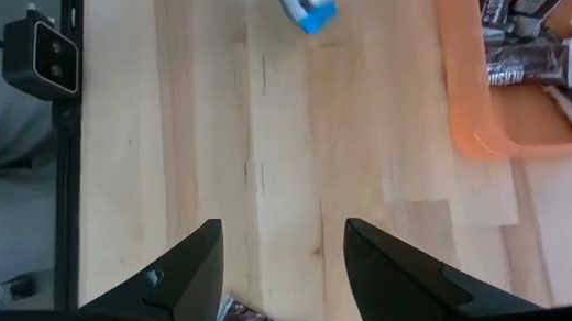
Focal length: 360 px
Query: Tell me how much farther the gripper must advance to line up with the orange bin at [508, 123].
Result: 15.0 centimeters
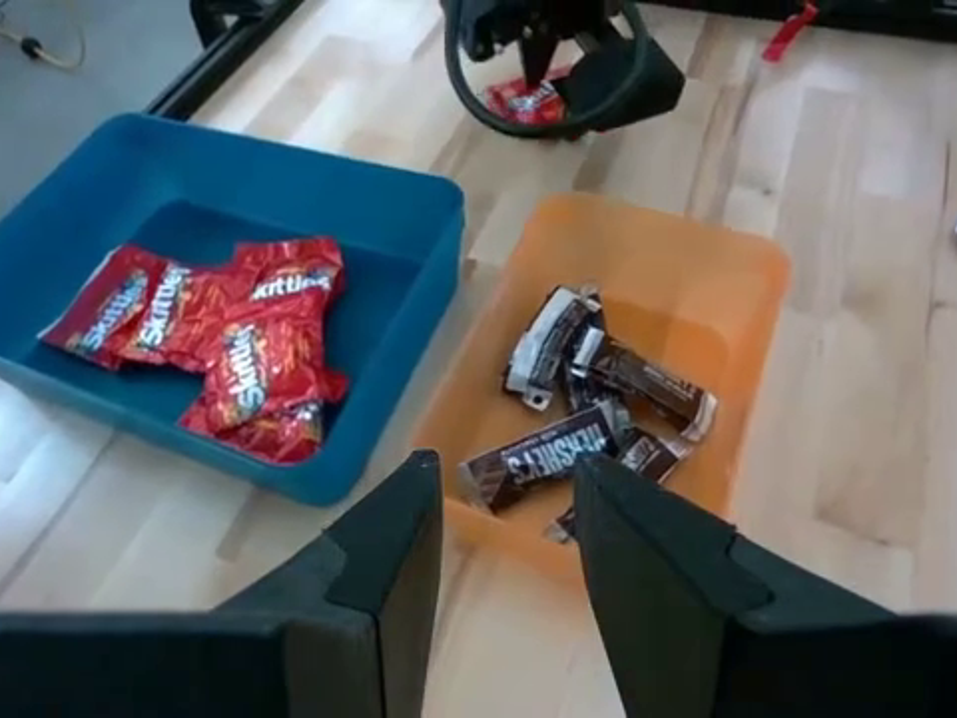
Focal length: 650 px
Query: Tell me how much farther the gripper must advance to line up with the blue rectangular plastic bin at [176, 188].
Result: 37.3 centimeters
